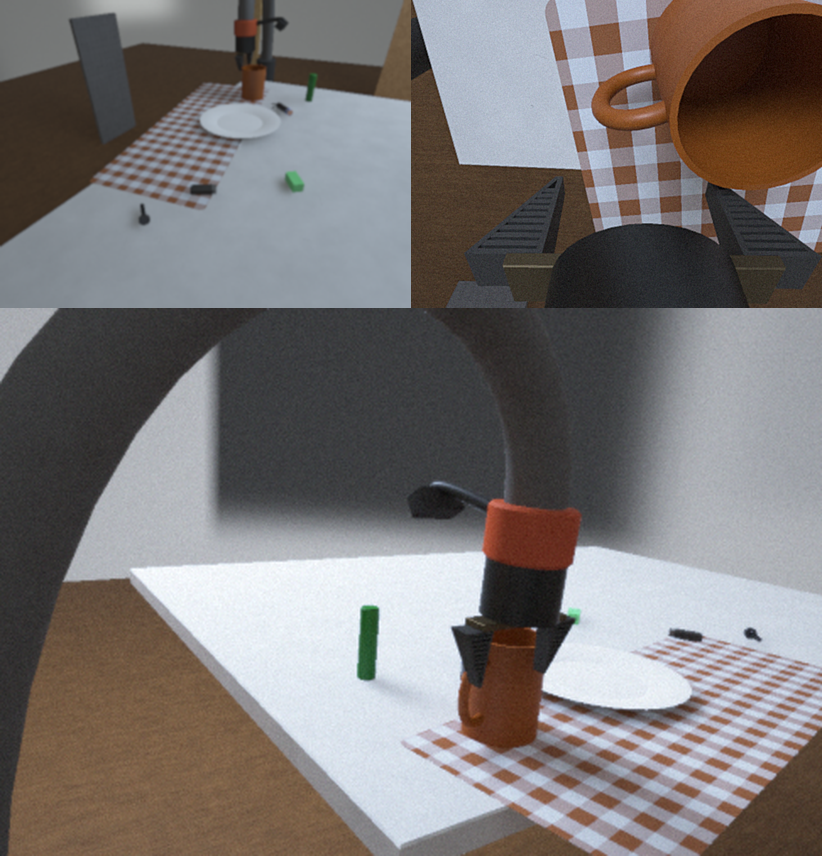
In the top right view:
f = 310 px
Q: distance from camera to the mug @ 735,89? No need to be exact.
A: 0.21 meters
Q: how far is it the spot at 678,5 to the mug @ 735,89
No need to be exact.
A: 0.08 meters
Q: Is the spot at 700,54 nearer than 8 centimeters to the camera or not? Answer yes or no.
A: no
